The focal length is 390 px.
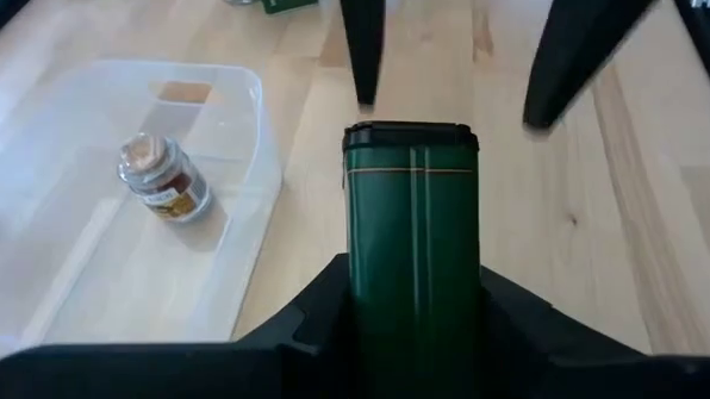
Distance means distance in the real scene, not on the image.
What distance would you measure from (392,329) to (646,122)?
321 millimetres

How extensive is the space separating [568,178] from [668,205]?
65mm

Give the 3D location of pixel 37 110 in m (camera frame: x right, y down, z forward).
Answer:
(-0.299, -0.084, 0.366)

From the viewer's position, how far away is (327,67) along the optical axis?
0.362 metres

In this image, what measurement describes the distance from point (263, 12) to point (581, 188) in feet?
1.169

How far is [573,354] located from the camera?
56 mm

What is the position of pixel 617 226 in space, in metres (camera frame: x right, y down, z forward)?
(0.174, 0.018, 0.251)

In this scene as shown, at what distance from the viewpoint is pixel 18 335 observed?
247mm

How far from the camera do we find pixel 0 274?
27.3cm

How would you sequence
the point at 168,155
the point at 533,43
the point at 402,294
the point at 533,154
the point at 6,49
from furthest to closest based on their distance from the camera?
1. the point at 6,49
2. the point at 533,43
3. the point at 533,154
4. the point at 168,155
5. the point at 402,294

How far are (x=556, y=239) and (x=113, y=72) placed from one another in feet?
1.399

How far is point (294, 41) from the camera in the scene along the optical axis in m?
0.387

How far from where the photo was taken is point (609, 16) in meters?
0.085

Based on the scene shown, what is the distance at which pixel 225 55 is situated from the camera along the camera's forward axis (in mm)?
385

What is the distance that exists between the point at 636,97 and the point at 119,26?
20.29 inches

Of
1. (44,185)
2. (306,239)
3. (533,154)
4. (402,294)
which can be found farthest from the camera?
(44,185)

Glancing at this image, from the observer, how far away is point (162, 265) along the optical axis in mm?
266

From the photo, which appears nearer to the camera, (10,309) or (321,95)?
(10,309)

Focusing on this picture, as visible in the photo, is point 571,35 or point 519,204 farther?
point 519,204

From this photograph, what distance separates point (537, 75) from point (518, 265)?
0.164 m

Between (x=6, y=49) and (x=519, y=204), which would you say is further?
(x=6, y=49)

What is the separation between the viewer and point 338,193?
0.931 feet

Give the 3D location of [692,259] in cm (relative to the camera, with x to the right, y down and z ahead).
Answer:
(21.2, 3.7, 23.5)
